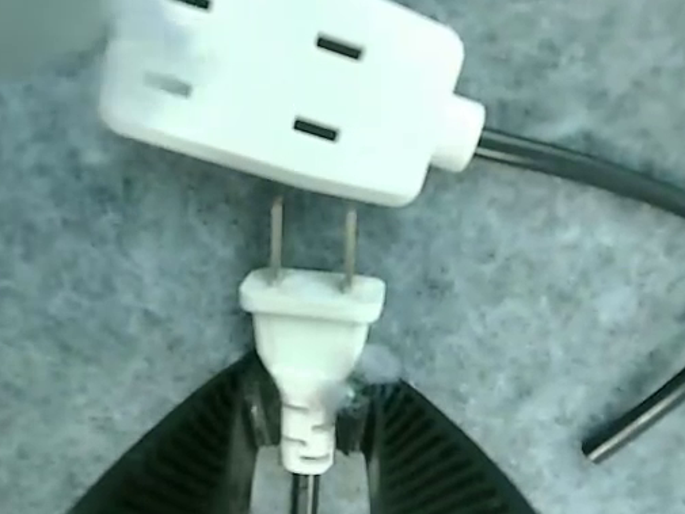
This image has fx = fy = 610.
Prompt: distance camera the plug at (x=311, y=304)
(Unit: inches)
Response: around 3.7in

Prompt: distance camera the spot at (x=373, y=38)
(Unit: inches)
Response: around 2.7in

Prompt: distance camera the spot at (x=54, y=421)
(Unit: inches)
Response: around 4.0in

Prompt: distance camera the spot at (x=563, y=407)
(Unit: inches)
Response: around 4.0in

Prompt: distance camera the spot at (x=202, y=301)
(Unit: inches)
Response: around 3.8in

Prompt: distance camera the spot at (x=214, y=14)
(Unit: inches)
Response: around 2.6in

Prompt: Is it more than 5in from the camera to the spot at (x=72, y=303)? (yes/no)
Response: no

